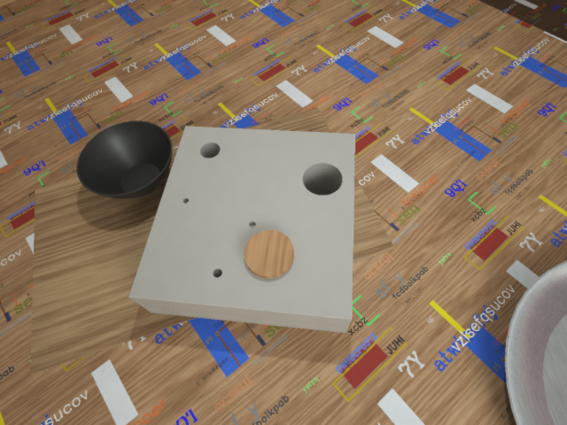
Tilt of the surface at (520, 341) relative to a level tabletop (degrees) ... 24
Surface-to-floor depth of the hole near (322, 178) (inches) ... 1.9
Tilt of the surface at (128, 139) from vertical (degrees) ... 31
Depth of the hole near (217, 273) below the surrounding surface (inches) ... 0.6
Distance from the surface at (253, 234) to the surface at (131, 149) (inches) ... 8.4
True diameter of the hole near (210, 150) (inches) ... 0.9
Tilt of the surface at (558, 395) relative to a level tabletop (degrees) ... 0
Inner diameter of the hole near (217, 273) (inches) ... 0.3
